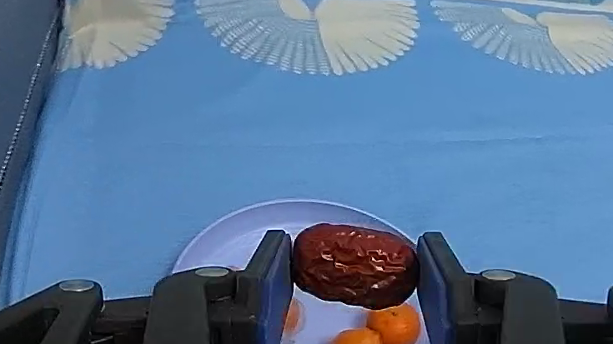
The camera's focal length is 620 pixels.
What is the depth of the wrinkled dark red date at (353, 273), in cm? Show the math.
Physical size ≈ 1.8 cm
Edges: (347, 303), (363, 228)
Apparent size = √((363 - 347)² + (303 - 228)²) = 77 px
Depth = focal length × physical size / apparent size = 620 × 1.8 / 77 = 14.5 cm
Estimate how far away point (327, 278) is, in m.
0.134
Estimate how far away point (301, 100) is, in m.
0.647
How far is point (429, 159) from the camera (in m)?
0.599
